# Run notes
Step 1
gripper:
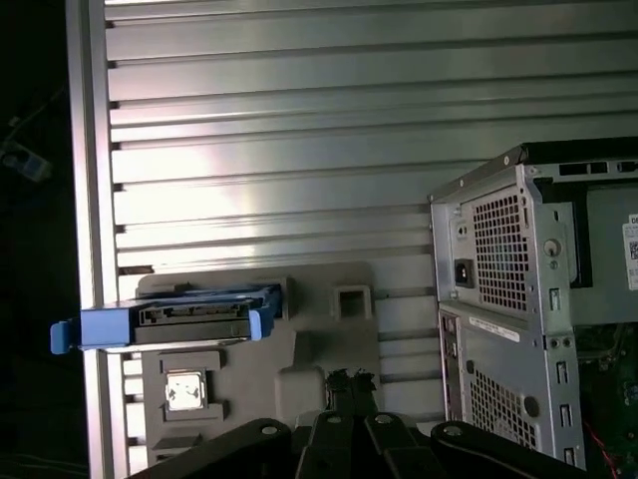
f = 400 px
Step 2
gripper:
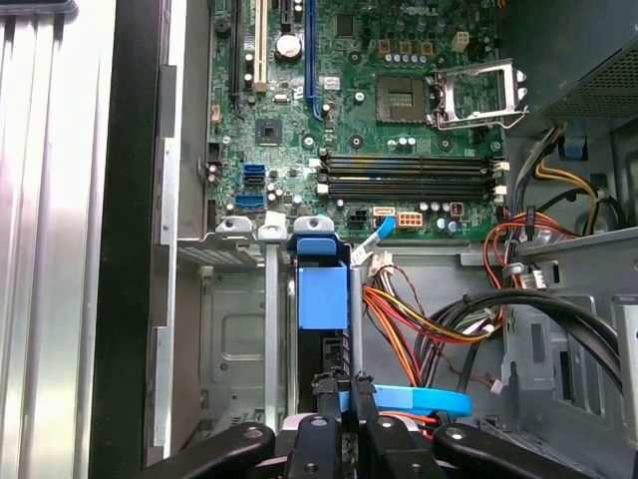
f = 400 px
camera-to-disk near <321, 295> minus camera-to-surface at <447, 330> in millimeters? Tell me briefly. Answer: Approximately -78 mm.
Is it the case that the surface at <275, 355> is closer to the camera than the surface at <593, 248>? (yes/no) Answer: Yes.
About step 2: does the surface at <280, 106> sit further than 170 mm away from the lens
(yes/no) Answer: Yes.
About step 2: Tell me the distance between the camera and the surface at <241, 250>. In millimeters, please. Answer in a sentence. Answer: That's 217 mm.
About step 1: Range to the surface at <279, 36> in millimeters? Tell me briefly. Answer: Close to 381 mm.
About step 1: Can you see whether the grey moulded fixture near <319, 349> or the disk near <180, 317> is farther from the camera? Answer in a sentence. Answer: The grey moulded fixture is deeper.
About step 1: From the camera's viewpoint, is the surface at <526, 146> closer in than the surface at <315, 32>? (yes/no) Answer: Yes.
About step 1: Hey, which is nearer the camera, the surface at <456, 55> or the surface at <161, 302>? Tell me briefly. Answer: Looks like the surface at <161, 302>.
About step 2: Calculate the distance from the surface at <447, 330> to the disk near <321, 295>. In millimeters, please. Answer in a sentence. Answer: The distance is about 116 mm.
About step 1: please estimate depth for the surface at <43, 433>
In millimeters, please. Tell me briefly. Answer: Approximately 1156 mm.
